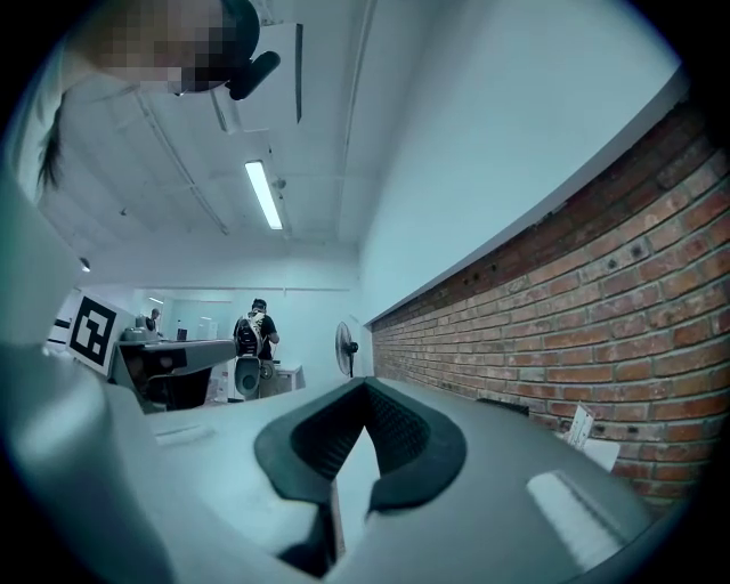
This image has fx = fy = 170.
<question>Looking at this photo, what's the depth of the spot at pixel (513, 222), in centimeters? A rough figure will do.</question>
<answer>47</answer>
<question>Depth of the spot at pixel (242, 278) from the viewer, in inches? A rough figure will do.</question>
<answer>125</answer>
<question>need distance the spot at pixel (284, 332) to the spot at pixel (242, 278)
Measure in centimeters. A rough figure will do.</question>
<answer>147</answer>
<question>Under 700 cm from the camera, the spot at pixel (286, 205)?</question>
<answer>yep</answer>
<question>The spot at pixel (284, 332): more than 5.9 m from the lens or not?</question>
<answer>nope</answer>
